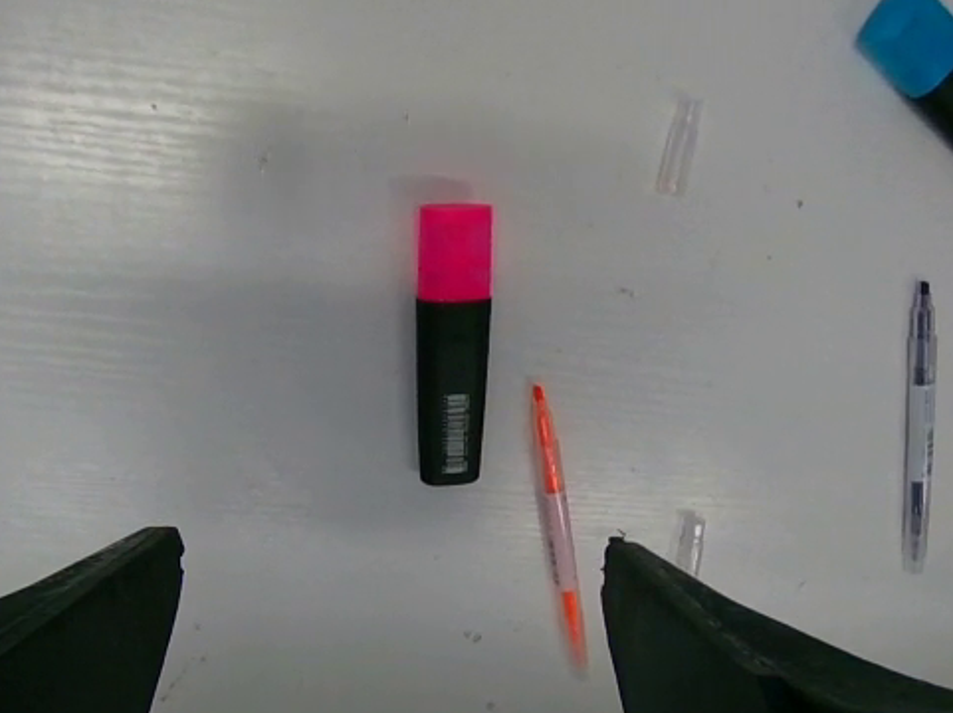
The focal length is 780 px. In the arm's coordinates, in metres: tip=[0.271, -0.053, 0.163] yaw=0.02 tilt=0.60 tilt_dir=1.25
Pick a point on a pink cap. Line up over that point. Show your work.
Pink cap: at (454, 230)
Where the gripper would land: (315, 381)
Gap right in the image ≈ 0.048 m
Gap up in the image ≈ 0.055 m
Image right, in the arm's axes = (cos(yaw), sin(yaw)) = (cos(0.02), sin(0.02)) = (1.000, 0.020)
Image up, in the arm's axes = (-sin(yaw), cos(yaw)) = (-0.020, 1.000)
Move = gap right · image right + gap up · image up = 0.048 · (1.000, 0.020) + 0.055 · (-0.020, 1.000) = (0.047, 0.056) m
Target = tip + move = (0.271, -0.053) + (0.047, 0.056) = (0.318, 0.003) m
Length of the move = √(0.047² + 0.056²) = 0.073 m
Lined up to begin with (within 0.02 m)? 0.073 ≥ 0.02, so no
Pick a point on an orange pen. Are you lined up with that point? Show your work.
Orange pen: at (561, 547)
Where the gripper would land: (315, 381)
Gap right in the image ≈ 0.102 m
Gap up in the image ≈ -0.078 m
Image right, in the arm's axes = (cos(yaw), sin(yaw)) = (cos(0.02), sin(0.02)) = (1.000, 0.020)
Image up, in the arm's axes = (-sin(yaw), cos(yaw)) = (-0.020, 1.000)
Move = gap right · image right + gap up · image up = 0.102 · (1.000, 0.020) + (-0.078) · (-0.020, 1.000) = (0.104, -0.076) m
Target = tip + move = (0.271, -0.053) + (0.104, -0.076) = (0.375, -0.129) m
Length of the move = √(0.104² + (-0.076)²) = 0.129 m
Lined up (within 0.02 m)? 0.129 ≥ 0.02, so no
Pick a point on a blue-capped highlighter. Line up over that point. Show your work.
Blue-capped highlighter: at (914, 40)
Where the gripper would land: (315, 381)
Gap right in the image ≈ 0.216 m
Gap up in the image ≈ 0.120 m
Image right, in the arm's axes = (cos(yaw), sin(yaw)) = (cos(0.02), sin(0.02)) = (1.000, 0.020)
Image up, in the arm's axes = (-sin(yaw), cos(yaw)) = (-0.020, 1.000)
Move = gap right · image right + gap up · image up = 0.216 · (1.000, 0.020) + 0.120 · (-0.020, 1.000) = (0.214, 0.124) m
Target = tip + move = (0.271, -0.053) + (0.214, 0.124) = (0.485, 0.071) m
Length of the move = √(0.214² + 0.124²) = 0.247 m
Lined up to begin with (within 0.02 m)? 0.247 ≥ 0.02, so no
